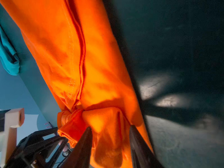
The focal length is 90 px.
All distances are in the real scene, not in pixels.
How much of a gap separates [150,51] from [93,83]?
67mm

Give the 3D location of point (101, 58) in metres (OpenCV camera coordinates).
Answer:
(-0.010, -0.022, 0.086)

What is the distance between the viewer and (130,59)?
0.08 m

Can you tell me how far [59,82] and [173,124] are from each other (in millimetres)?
149

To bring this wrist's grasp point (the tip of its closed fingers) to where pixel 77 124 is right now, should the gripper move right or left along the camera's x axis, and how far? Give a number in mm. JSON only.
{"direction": "left", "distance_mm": 46}

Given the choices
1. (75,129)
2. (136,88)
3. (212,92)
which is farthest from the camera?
(75,129)

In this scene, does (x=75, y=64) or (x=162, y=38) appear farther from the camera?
(x=75, y=64)

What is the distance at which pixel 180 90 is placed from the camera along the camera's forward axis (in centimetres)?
7.0

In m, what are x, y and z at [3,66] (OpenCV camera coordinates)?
(-0.582, -0.088, 0.475)

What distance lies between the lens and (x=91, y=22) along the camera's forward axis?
7.4 cm

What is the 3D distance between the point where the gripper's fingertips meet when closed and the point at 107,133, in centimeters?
0.4

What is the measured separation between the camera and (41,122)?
0.66 meters

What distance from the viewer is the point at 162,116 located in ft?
0.29

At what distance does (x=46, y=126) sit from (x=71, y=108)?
704mm

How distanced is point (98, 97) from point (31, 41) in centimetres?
12.0

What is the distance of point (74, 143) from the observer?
0.14 metres

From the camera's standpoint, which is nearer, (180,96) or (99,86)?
(180,96)

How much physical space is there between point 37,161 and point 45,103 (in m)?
0.26

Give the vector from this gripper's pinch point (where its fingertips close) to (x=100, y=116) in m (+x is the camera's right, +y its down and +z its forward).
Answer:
(-0.008, -0.011, 0.015)

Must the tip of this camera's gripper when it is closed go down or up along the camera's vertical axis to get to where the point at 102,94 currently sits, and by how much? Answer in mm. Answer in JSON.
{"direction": "up", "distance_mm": 35}

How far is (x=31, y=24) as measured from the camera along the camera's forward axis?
11.7 centimetres

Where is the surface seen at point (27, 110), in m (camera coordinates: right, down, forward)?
(-0.532, 0.157, 0.582)

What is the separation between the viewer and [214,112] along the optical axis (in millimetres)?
65

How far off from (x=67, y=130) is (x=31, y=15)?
0.15 meters

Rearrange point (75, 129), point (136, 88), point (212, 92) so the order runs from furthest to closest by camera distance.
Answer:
1. point (75, 129)
2. point (136, 88)
3. point (212, 92)

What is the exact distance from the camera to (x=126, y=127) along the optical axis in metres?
0.10

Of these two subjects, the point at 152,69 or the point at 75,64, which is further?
the point at 75,64
